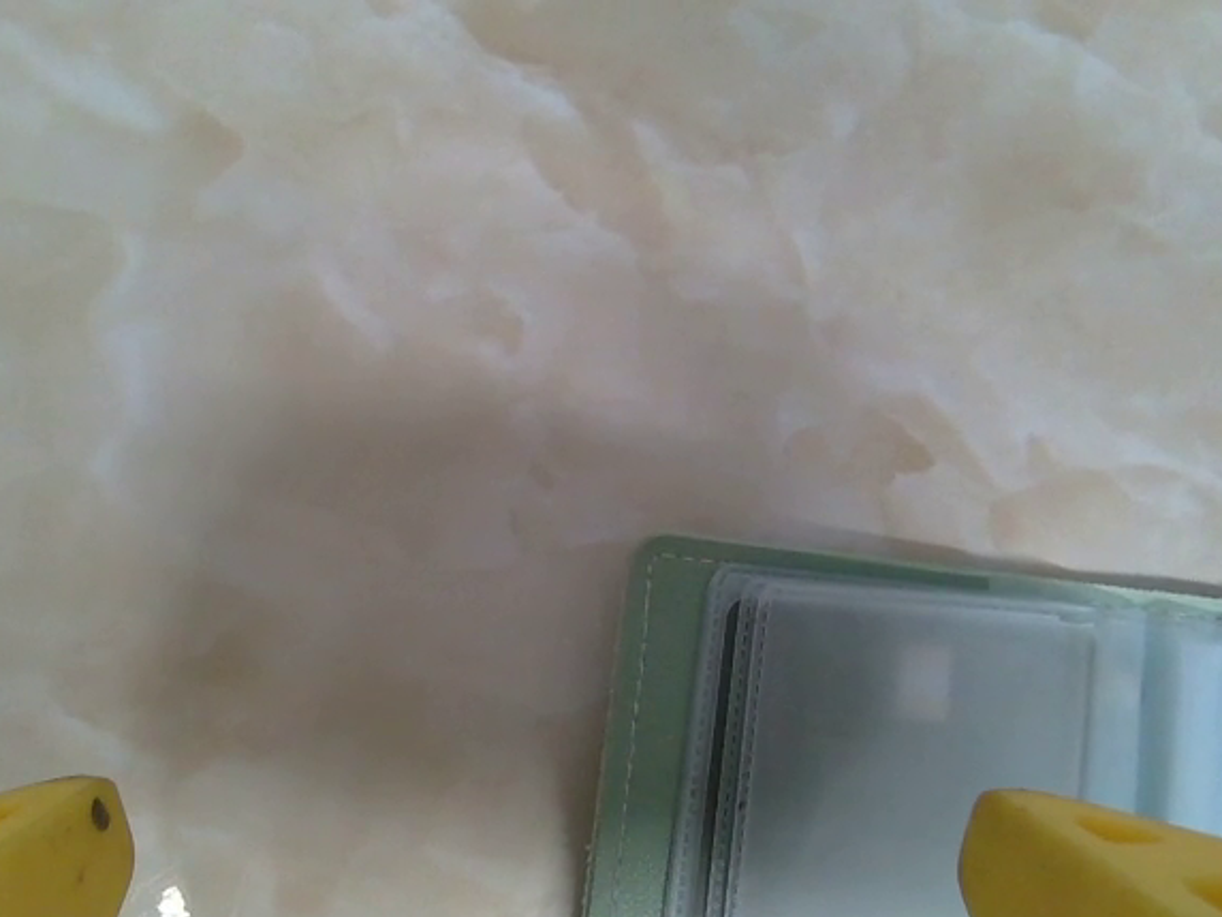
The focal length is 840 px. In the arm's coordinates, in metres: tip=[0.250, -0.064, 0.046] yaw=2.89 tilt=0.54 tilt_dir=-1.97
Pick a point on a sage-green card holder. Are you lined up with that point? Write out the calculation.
Sage-green card holder: pixel (817, 710)
Where the gripper would land: (524, 760)
Gap right in the picture ≈ 0.047 m
Gap up in the picture ≈ 0.008 m
Picture right, in the arm's axes = (cos(yaw), sin(yaw)) = (cos(2.89), sin(2.89)) = (-0.969, 0.249)
Picture up, in the arm's axes = (-sin(yaw), cos(yaw)) = (-0.249, -0.969)
Move = gap right * picture right + gap up * picture up = 0.047 * (-0.969, 0.249) + 0.008 * (-0.249, -0.969) = (-0.048, 0.004) m
Goal = tip + move = (0.250, -0.064) + (-0.048, 0.004) = (0.202, -0.060) m
Length of the move = sqrt((-0.048)^2 + 0.004^2) = 0.048 m
Lined up (within 0.02 m)? 0.048 >= 0.02, so no
